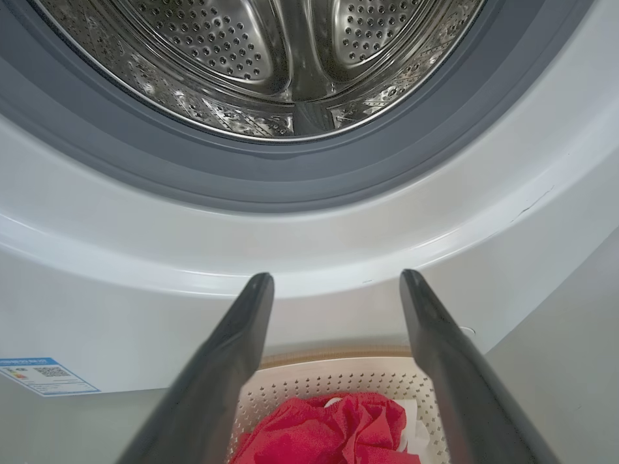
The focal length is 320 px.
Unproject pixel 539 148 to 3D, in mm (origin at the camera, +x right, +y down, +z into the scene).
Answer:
(169, -62, 217)

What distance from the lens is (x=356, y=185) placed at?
0.260 metres

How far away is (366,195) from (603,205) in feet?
0.637

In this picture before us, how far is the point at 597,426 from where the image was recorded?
42.2 centimetres

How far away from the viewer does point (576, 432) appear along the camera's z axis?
1.363 ft

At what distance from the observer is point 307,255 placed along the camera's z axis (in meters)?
0.284

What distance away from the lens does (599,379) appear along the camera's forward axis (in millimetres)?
475

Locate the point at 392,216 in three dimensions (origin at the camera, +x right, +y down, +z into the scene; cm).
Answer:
(7.3, -1.3, 27.1)

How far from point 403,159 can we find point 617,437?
58.4 cm

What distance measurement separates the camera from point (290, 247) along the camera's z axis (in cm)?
27.8

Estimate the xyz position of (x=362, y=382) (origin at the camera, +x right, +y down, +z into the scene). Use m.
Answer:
(0.057, 0.164, 0.334)

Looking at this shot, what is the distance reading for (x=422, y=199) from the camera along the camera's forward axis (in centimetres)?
25.7

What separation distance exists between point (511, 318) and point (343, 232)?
0.803 ft

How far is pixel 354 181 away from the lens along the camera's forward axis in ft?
0.846

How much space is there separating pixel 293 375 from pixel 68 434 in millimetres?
293

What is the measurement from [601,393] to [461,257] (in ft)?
1.560

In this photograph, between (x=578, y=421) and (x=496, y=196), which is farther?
(x=578, y=421)

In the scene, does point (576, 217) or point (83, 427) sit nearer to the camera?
point (576, 217)

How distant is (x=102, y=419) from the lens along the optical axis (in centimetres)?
40.2

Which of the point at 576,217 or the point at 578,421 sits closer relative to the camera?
the point at 576,217

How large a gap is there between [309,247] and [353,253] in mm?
43
